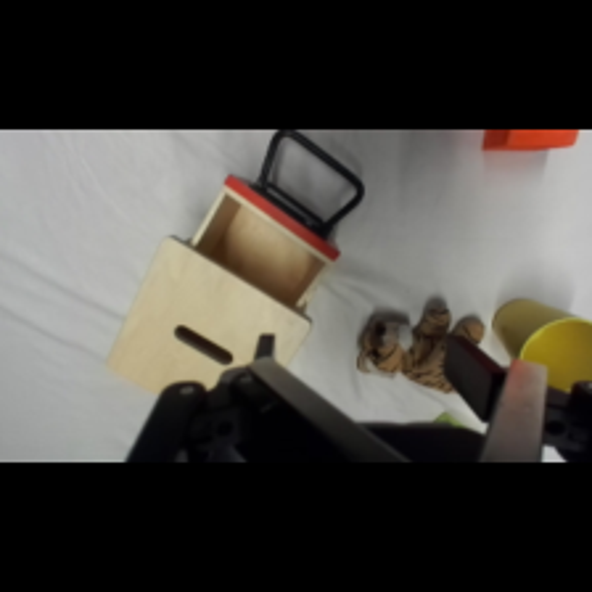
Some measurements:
- Find the distance between the pale wooden box at <212, 313> and the camera. (in cm) Just the number.
= 29.1
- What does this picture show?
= A gripper hovers over a white cloth holding a box with its drawer pulled open, a striped soft toy, a cup and a bright object at the edge.
- Quick sanity check: the small red-fronted drawer at <284, 220> more than 60 centimeters out from the camera? (yes/no)
= no
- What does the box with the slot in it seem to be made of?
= Light-coloured wood
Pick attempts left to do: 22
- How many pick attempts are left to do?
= 22 pick attempts
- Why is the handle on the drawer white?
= The drawer's handle is actually black.
- please estimate depth for the striped toy tiger at <418, 344>
(in cm) Just the number.
= 36.3
